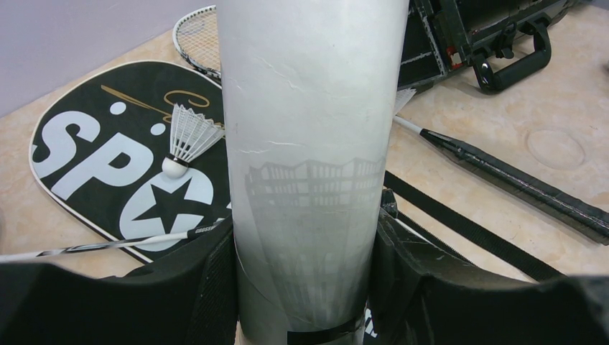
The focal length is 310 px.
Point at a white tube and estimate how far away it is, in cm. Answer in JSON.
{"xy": [312, 50], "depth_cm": 7.5}
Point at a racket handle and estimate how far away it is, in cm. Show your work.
Pixel: (584, 217)
Edges: (512, 194), (523, 172)
Apparent size = sqrt((523 - 512)**2 + (194 - 172)**2) = 25 px
Physical size ~ 2.6 cm
Depth = focal length * physical size / apparent size = 310 * 2.6 / 25 = 32.2 cm
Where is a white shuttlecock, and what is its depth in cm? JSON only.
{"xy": [195, 134], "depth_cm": 34.4}
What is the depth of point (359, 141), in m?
0.085
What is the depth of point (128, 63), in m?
0.462
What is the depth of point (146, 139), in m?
0.394
